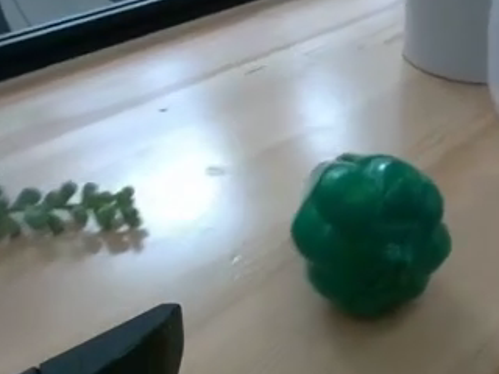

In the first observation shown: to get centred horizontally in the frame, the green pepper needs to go left.
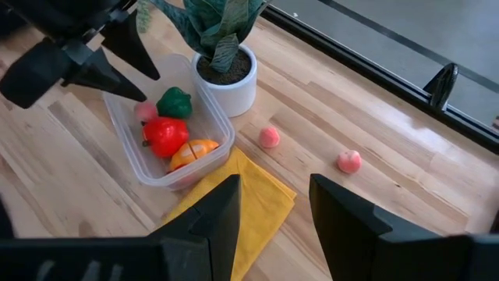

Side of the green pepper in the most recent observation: left.
